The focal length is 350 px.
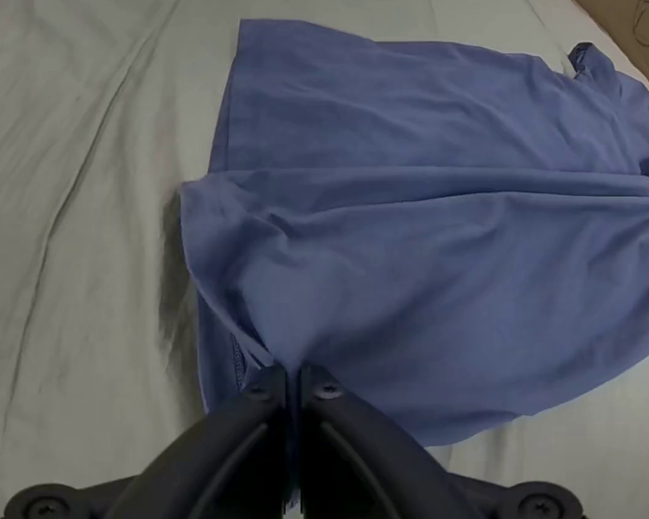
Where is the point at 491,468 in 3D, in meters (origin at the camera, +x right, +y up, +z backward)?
(0.096, -0.119, -0.164)

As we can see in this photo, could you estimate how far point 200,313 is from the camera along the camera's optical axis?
0.158 m

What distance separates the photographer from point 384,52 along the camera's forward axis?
0.262 metres

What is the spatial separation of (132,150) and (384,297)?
0.573 ft

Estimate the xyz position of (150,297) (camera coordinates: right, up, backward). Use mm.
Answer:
(-88, -21, -164)

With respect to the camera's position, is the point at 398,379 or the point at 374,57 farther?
the point at 374,57

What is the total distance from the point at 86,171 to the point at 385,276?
0.623ft

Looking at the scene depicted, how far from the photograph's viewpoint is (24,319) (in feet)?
0.475

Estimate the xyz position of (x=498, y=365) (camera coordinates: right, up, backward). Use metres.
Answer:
(0.096, -0.060, -0.176)

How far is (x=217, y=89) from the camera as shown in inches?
8.75

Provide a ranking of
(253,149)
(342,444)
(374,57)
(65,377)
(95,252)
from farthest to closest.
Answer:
(374,57) → (253,149) → (95,252) → (65,377) → (342,444)

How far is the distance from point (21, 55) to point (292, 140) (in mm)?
295

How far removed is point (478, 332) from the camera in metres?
0.179

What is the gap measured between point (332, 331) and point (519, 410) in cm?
12.2

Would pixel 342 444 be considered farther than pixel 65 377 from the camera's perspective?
No

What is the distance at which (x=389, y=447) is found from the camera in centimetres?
6.7

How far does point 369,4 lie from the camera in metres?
0.311

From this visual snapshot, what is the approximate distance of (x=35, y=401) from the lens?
0.437 feet

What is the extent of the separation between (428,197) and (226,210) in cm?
12.1

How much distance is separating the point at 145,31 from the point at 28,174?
6.67 inches

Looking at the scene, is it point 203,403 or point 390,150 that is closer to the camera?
point 203,403

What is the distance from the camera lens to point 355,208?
0.190 m

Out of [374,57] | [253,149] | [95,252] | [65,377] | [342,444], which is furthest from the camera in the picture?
[374,57]
